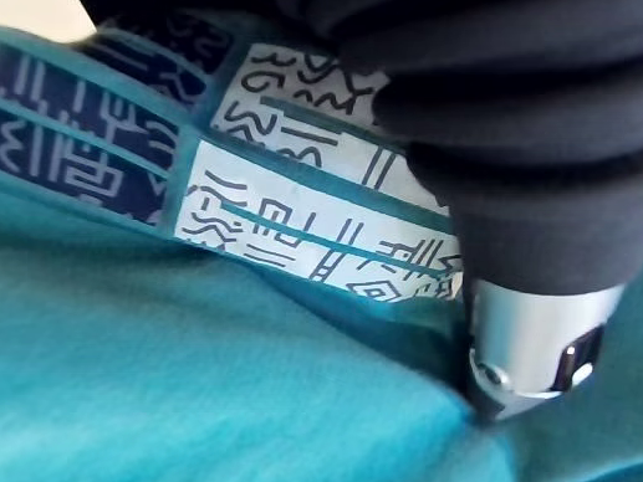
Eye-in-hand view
(1) How far apart are the point at column 536, row 281 and the point at column 78, row 394 in real space, point to point (inches)? Answer in JSON.
Solution: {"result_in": 3.8}
(2) Guess how far the point at column 536, row 281 is from the lens. Measure in inches. Answer in JSON.
Solution: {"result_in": 3.3}
(3) Can you tell me which is farther away, the point at column 610, row 118 or the point at column 547, row 336? Answer in JSON.
Solution: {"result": "point at column 547, row 336"}
(4) Would you say the point at column 501, row 290 sits under 2.2 in away from the camera? Answer in JSON.
Solution: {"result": false}
(5) Find the distance between the point at column 372, row 213 and the camera. Measure in inches. Answer in JSON.
Solution: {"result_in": 2.9}
